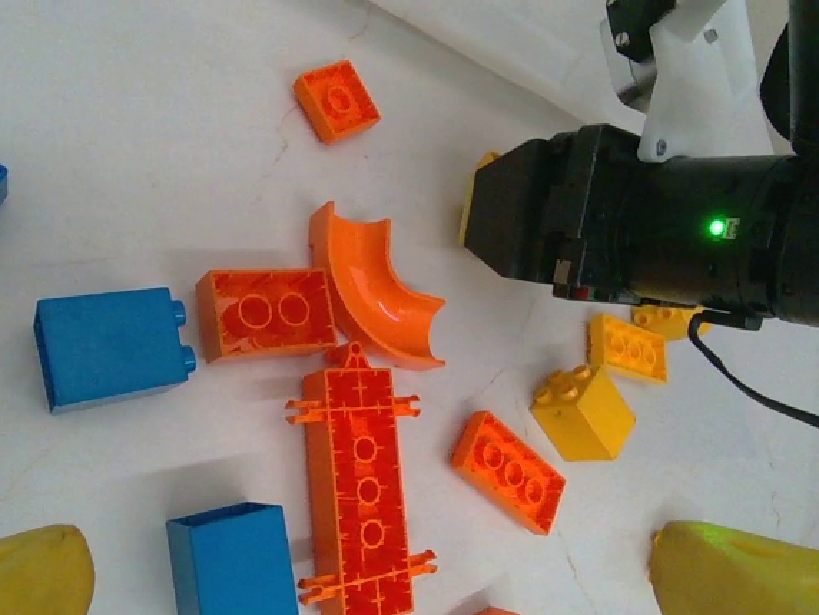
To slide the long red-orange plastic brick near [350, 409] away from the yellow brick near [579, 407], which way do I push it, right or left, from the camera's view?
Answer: left
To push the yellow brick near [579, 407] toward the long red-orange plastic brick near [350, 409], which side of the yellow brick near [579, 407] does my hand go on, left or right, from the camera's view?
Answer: right
